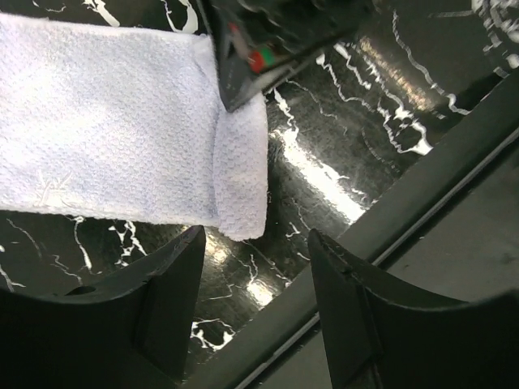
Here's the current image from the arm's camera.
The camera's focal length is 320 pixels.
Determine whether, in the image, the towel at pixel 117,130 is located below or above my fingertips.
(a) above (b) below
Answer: (a) above
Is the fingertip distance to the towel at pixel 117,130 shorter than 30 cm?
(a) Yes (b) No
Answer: (a) Yes
